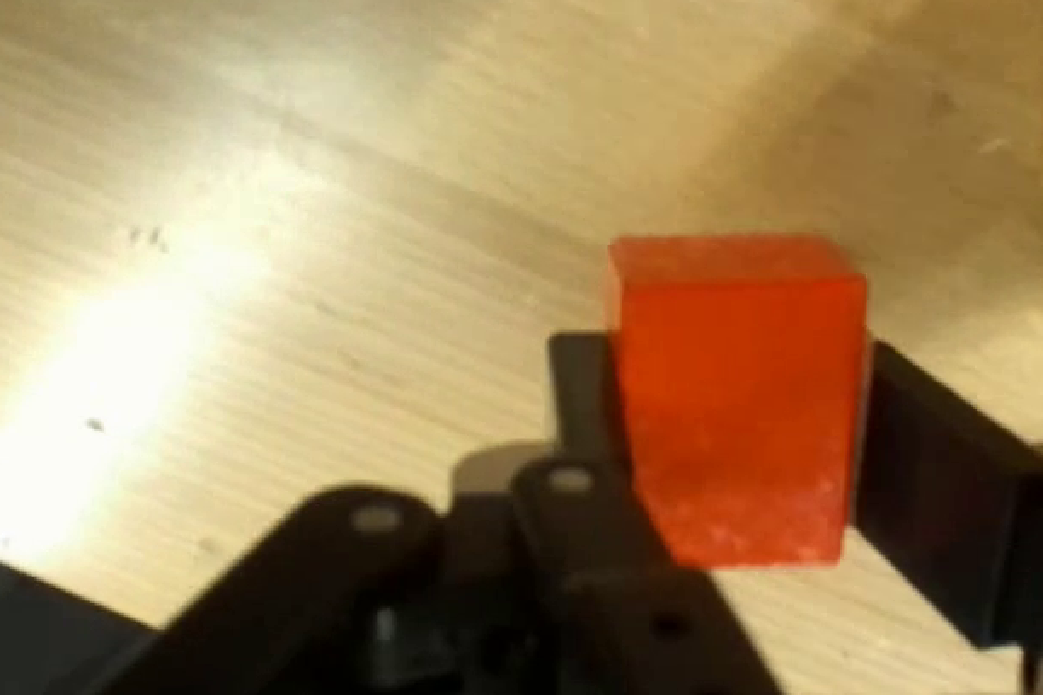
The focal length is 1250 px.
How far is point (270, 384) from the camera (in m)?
0.21
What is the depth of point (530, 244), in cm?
18.5
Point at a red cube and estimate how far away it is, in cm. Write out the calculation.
Position in the image: (742, 396)
Edge pixels: (738, 235), (745, 566)
Apparent span = √((745 − 738)² + (566 − 235)²) = 331 px
Actual span ≈ 4.3 cm
Distance from the camera = focal length × actual span ÷ apparent span = 1250 × 4.3 ÷ 331 = 16.2 cm
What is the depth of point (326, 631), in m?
0.10
